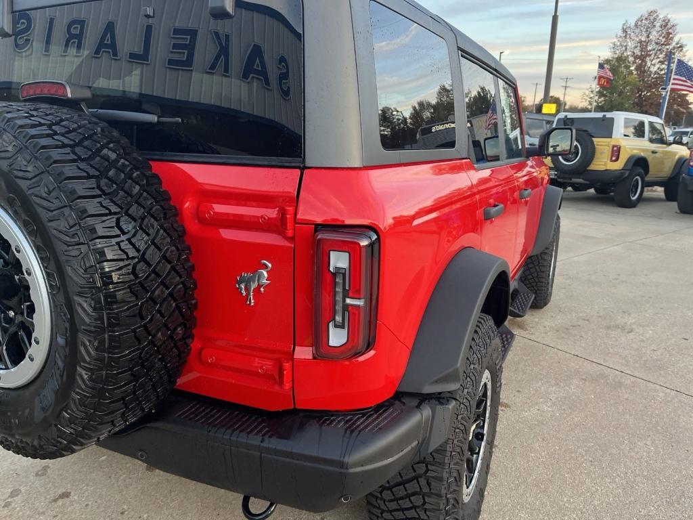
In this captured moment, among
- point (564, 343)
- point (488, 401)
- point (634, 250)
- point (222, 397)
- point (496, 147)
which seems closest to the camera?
point (222, 397)

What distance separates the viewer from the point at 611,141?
33.4 ft

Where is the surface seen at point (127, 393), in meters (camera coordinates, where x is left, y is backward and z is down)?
(0.59, -1.35, 0.36)

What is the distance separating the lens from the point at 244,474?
1435mm

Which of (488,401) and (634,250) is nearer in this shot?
(488,401)

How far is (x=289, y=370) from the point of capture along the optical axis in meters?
1.44

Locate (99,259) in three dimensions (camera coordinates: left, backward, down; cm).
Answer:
(60, -123, 0)

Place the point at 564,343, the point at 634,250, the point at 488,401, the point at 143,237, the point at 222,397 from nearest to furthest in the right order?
the point at 143,237 < the point at 222,397 < the point at 488,401 < the point at 564,343 < the point at 634,250

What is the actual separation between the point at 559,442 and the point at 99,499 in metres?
2.21

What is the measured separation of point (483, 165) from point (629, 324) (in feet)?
8.99

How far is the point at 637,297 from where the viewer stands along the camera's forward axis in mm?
4934

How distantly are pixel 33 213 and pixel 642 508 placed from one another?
8.33ft

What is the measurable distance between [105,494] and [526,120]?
45.2 feet

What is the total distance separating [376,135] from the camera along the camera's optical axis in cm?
146

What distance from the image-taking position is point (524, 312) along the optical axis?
11.1 feet

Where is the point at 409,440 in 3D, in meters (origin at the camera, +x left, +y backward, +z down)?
(-0.18, -1.46, 0.53)

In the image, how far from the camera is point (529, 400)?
3006 millimetres

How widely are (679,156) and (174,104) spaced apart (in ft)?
45.0

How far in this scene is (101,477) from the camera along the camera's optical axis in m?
2.29

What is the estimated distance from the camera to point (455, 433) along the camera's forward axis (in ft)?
5.59

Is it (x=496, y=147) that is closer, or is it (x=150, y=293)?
(x=150, y=293)

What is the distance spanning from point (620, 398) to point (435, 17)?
245 centimetres

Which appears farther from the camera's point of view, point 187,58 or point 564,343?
point 564,343
